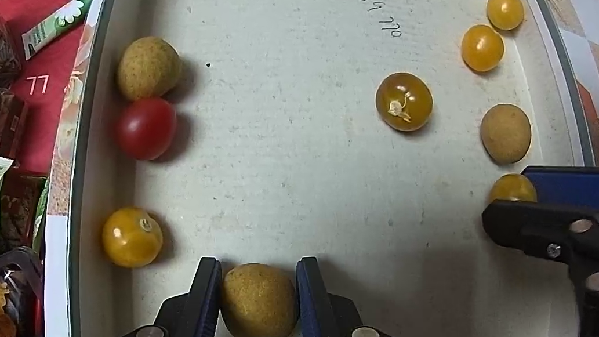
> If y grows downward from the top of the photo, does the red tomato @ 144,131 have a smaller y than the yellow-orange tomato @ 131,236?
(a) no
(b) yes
b
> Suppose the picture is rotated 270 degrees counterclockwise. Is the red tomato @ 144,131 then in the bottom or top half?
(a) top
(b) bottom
a
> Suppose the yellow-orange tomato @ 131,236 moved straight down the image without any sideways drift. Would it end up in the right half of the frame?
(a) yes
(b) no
b
